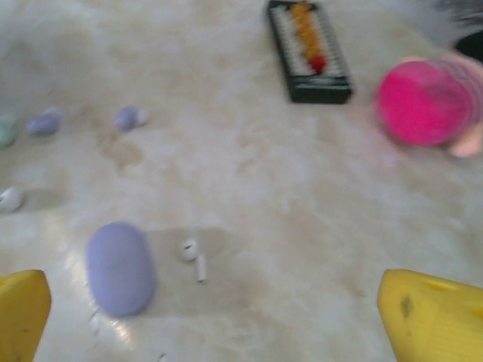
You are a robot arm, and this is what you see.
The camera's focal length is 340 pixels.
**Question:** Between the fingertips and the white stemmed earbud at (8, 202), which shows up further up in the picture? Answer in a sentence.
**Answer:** In the picture, the white stemmed earbud at (8, 202) appears further up.

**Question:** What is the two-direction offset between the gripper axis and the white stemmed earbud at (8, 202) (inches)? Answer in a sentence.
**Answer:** It's 5.7 inches left and 2.3 inches down in the gripper's frame.

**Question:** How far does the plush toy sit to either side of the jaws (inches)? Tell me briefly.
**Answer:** Maybe 7.7 inches right.

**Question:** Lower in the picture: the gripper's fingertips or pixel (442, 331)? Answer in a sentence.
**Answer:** In the picture, pixel (442, 331) appears lower than the gripper's fingertips.

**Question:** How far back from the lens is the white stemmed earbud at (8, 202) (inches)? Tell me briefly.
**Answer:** 9.3 inches.

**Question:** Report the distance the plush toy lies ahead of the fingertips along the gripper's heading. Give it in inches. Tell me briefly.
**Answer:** Around 8.8 inches forward.

